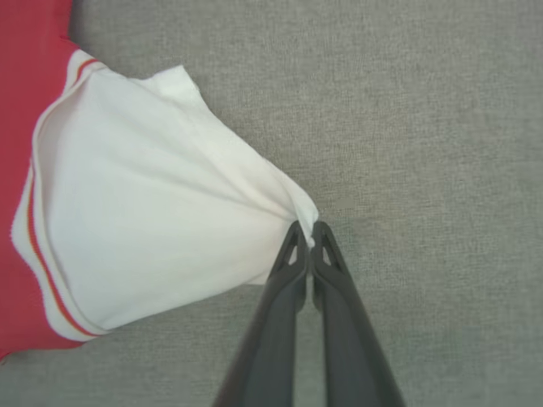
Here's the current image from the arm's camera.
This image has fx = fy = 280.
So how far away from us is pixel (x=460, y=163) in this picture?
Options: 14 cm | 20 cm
14 cm
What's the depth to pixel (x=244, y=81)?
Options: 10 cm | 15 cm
15 cm
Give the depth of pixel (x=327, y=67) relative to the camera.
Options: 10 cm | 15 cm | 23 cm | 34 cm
15 cm
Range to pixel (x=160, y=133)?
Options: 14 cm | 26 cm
14 cm
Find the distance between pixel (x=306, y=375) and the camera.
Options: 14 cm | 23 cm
14 cm
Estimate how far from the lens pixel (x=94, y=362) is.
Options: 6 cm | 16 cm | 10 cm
16 cm
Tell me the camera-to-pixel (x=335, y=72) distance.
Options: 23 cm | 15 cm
15 cm
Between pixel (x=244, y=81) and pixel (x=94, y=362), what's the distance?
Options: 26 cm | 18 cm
18 cm
